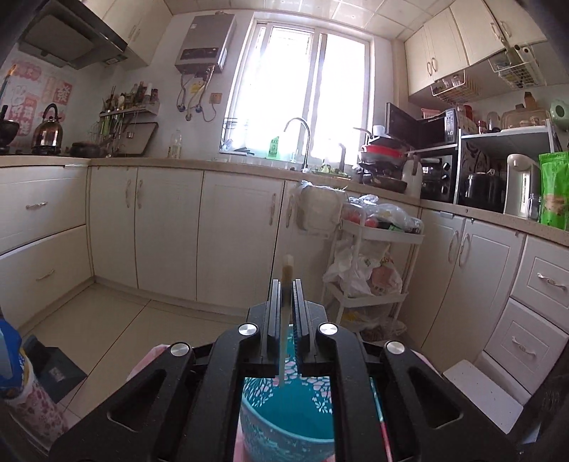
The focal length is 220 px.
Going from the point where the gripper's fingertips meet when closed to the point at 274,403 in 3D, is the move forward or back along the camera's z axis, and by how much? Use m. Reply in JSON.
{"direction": "forward", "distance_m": 0.077}

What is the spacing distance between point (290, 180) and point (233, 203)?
27.5 centimetres

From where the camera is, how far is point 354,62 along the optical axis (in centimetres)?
142.9

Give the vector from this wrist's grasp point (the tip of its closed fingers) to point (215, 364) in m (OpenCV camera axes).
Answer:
(-0.021, 0.007, -0.073)

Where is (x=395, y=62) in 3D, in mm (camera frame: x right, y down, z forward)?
(976, -1463, 1288)

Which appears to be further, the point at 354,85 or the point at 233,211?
the point at 354,85

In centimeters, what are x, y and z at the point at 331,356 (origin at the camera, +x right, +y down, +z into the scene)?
(1.7, 4.4, 6.7)

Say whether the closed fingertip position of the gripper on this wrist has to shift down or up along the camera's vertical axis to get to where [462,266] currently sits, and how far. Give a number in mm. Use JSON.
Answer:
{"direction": "down", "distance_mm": 112}

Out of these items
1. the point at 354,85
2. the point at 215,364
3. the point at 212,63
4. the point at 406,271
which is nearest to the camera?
the point at 215,364

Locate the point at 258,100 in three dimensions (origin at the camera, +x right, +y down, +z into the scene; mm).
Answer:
(-185, -999, 1457)

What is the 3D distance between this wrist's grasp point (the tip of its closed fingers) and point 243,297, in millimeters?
1009

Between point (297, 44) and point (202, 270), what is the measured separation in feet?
6.310

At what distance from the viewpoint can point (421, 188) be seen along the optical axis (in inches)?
46.28

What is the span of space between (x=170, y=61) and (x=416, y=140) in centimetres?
203.0

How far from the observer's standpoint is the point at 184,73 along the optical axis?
121.5 cm

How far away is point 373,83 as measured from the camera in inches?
54.76

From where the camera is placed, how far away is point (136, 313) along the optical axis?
904 millimetres

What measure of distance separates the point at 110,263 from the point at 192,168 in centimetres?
75.5

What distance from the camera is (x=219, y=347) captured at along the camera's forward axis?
0.066 metres

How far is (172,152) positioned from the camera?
129.1cm

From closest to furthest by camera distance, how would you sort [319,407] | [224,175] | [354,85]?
[319,407] → [224,175] → [354,85]

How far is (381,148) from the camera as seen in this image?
116.8 cm

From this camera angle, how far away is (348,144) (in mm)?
1557

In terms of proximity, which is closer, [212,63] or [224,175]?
[224,175]

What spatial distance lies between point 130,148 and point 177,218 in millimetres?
832

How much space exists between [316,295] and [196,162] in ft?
2.874

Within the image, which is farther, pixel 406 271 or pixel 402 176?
pixel 402 176
